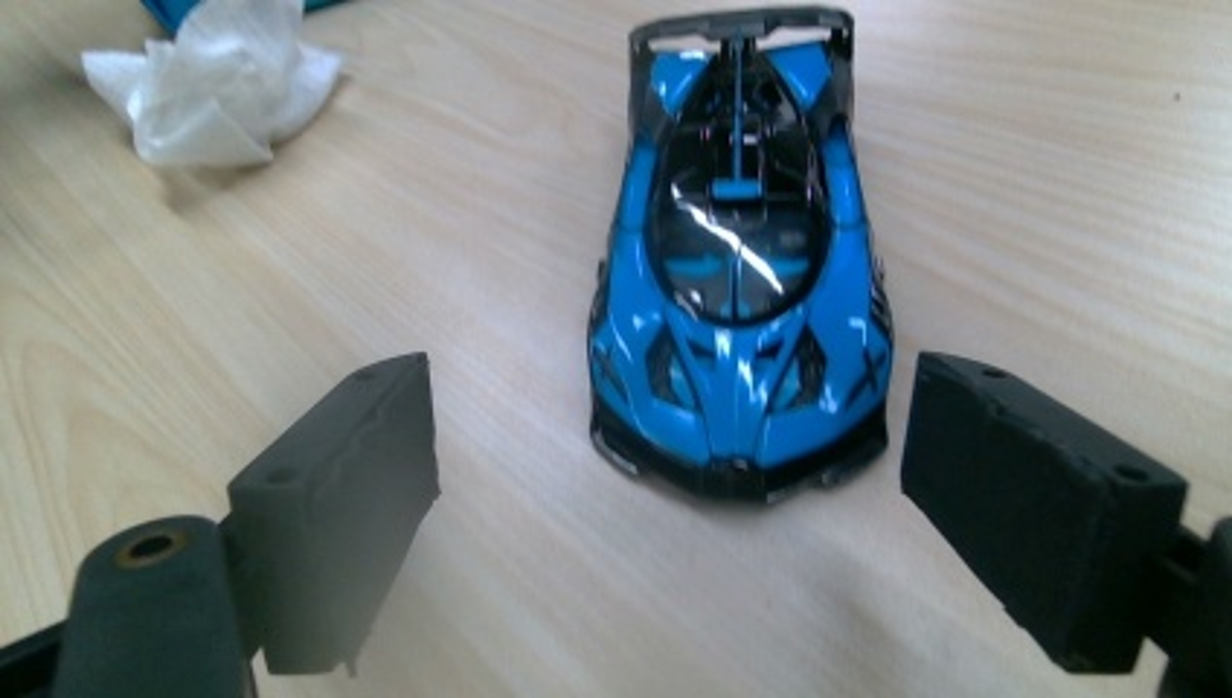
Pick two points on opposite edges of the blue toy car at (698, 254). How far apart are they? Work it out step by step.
Actual span ≈ 6.1 cm
Opposite edges: (605, 254), (873, 254)
Apparent span = 873 - 605 = 268 px
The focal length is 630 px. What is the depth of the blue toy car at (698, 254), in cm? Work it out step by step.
Depth = focal length * actual span / apparent span = 630 * 6.1 / 268 = 14.3 cm
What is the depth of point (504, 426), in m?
0.159
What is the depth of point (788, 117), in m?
0.162
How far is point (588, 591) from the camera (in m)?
0.132
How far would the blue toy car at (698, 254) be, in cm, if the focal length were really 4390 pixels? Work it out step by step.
Depth = focal length * actual span / apparent span = 4390 * 6.1 / 268 = 99.9 cm
